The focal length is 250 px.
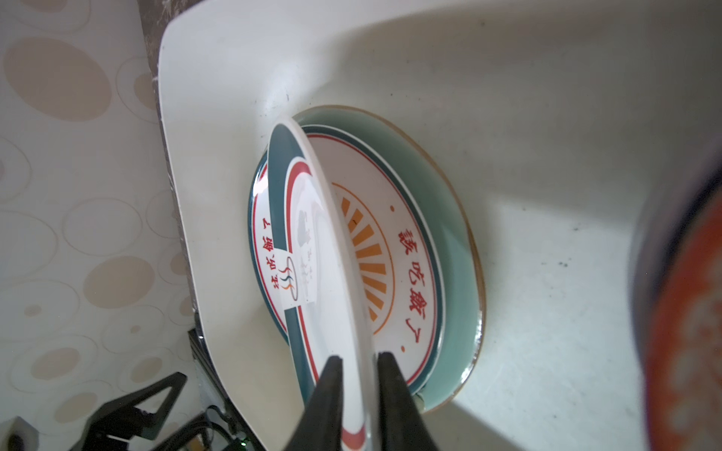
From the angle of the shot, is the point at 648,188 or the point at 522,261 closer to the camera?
the point at 648,188

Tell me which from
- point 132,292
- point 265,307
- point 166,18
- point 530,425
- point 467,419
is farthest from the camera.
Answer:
point 132,292

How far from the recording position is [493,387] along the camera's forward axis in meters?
0.137

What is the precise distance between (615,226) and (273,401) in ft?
0.807

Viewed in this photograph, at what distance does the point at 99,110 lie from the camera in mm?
424

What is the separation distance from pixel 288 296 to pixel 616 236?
0.593ft

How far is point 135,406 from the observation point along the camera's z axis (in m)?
0.271

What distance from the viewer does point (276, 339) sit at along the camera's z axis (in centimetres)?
24.4

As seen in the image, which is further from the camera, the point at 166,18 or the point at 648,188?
the point at 166,18

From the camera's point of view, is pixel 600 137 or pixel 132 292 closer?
pixel 600 137

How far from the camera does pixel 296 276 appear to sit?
17.6 centimetres

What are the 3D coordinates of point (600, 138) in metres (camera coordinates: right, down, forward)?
(0.087, -0.029, 0.092)

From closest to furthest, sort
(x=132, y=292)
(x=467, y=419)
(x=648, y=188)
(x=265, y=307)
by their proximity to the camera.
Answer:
1. (x=648, y=188)
2. (x=467, y=419)
3. (x=265, y=307)
4. (x=132, y=292)

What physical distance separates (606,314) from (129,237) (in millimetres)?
681

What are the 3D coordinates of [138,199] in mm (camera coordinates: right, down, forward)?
(-434, -44, 492)

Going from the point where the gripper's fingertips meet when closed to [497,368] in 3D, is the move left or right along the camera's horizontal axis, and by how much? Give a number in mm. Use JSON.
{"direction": "right", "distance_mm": 73}

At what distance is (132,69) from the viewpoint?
17.22 inches

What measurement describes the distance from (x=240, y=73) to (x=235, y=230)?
11.6cm

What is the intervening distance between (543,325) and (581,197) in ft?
0.181

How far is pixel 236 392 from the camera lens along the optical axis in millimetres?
215

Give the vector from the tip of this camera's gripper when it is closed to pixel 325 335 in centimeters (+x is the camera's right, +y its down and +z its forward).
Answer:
(-2.1, 1.3, 5.8)

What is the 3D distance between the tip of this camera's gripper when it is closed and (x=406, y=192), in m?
0.069

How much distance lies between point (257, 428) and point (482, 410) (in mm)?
166

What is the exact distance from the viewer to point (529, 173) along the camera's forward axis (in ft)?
0.352

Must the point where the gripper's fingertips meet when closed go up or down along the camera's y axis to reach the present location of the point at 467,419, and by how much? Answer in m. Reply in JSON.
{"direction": "down", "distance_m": 0.062}

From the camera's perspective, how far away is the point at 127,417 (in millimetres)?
273

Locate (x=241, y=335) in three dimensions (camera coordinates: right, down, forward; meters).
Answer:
(-0.112, 0.099, 0.237)
